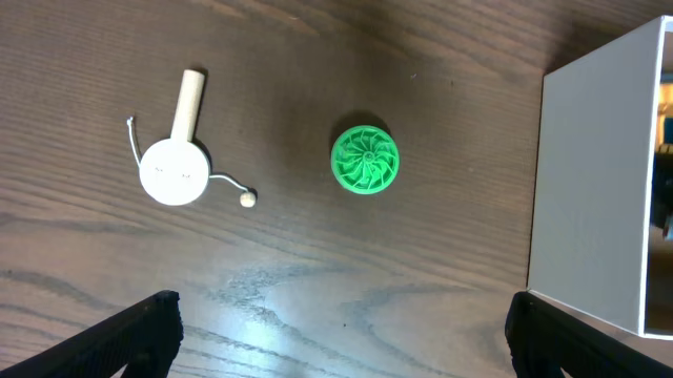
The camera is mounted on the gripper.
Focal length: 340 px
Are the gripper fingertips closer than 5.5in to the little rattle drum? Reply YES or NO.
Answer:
NO
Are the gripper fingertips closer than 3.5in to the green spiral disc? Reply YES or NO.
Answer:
NO
